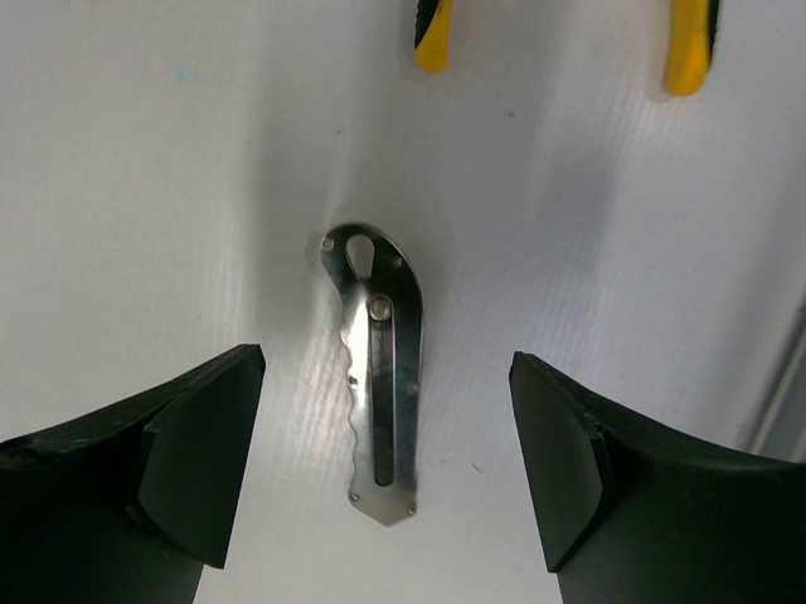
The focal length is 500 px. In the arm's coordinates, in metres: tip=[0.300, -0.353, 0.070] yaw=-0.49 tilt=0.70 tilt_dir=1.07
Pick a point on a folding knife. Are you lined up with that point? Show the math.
Folding knife: at (382, 390)
Spot straight below the gripper: (386, 332)
Gap right in the picture ≈ -0.002 m
Gap up in the picture ≈ -0.025 m
Picture right, in the arm's axes = (cos(yaw), sin(yaw)) = (cos(-0.49), sin(-0.49)) = (0.882, -0.471)
Picture up, in the arm's axes = (-sin(yaw), cos(yaw)) = (0.471, 0.882)
Move = gap right × picture right + gap up × picture up = -0.002 × (0.882, -0.471) + (-0.025) × (0.471, 0.882) = (-0.014, -0.021) m
Target = tip + move = (0.300, -0.353) + (-0.014, -0.021) = (0.286, -0.374) m
Distance to move = √((-0.014)² + (-0.021)²) = 0.025 m
Lined up (within 0.02 m)? 0.025 ≥ 0.02, so no
